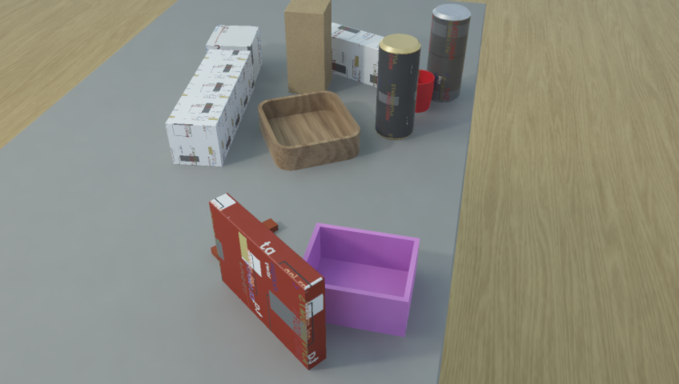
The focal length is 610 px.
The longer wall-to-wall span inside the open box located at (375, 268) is 9.6 centimeters.
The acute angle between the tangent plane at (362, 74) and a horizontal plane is 90 degrees.
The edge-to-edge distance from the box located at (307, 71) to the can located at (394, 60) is 11.2 centimeters.
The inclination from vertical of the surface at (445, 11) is 88 degrees.
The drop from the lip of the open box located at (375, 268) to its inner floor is 4.4 centimeters.
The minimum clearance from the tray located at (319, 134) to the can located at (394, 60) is 3.5 centimeters.
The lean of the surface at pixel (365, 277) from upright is 90 degrees.
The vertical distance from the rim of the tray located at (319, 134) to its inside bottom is 2.9 centimeters.
